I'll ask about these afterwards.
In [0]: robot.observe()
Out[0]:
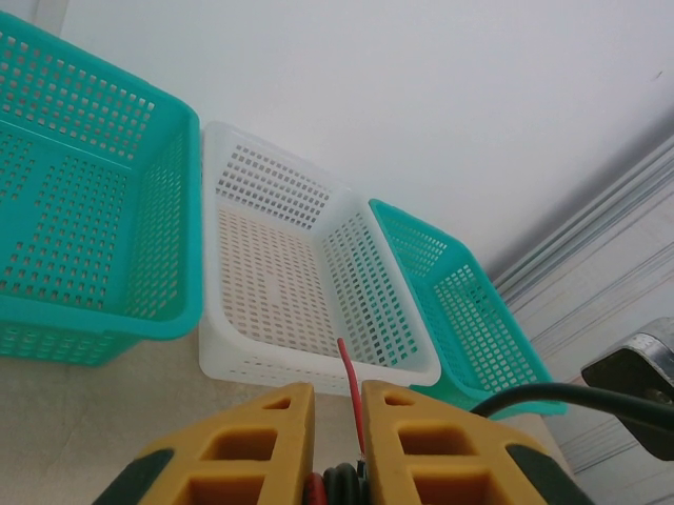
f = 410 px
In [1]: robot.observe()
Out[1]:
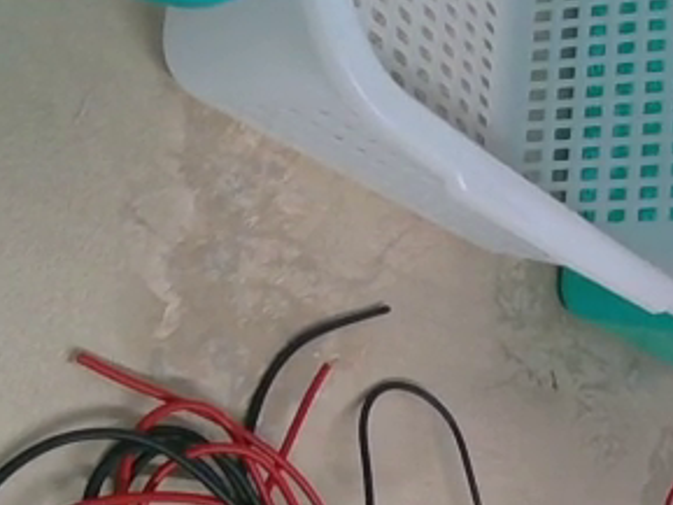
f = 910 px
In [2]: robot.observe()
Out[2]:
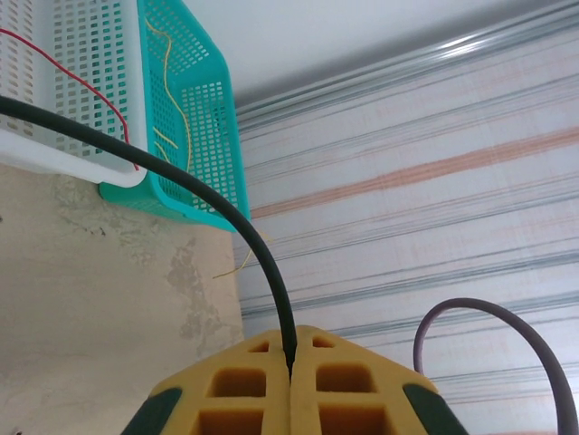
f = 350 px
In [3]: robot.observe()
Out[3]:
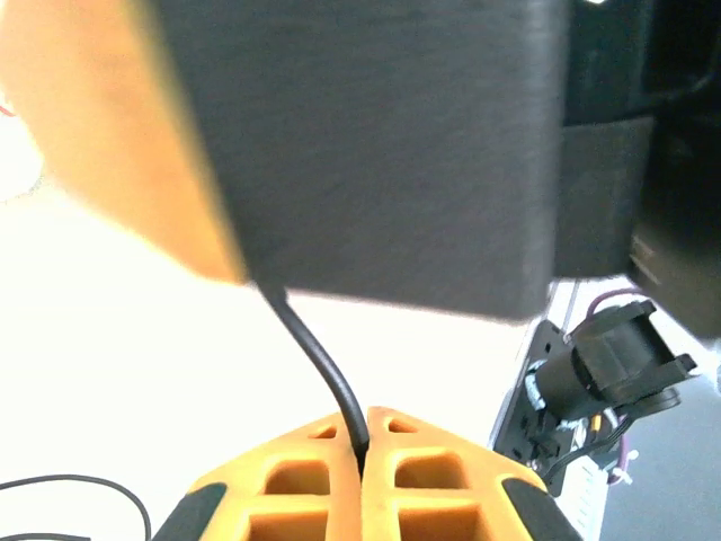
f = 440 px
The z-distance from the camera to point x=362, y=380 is 37.9 centimeters.
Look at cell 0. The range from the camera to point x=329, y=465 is 39.7 centimeters.
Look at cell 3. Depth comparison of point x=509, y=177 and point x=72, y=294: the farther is point x=72, y=294.
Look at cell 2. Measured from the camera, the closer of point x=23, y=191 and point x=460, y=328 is point x=23, y=191.
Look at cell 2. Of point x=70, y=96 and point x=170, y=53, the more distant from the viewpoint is point x=170, y=53.
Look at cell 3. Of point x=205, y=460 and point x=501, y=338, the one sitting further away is point x=501, y=338.
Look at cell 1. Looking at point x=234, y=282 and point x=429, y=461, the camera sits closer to point x=234, y=282.
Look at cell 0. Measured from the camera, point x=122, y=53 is 52.1 centimeters away.
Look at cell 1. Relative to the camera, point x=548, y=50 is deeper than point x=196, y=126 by 13.4 centimeters.
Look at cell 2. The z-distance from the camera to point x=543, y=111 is 70.6 centimeters.
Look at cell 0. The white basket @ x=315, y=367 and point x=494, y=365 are 43.6 centimeters apart.
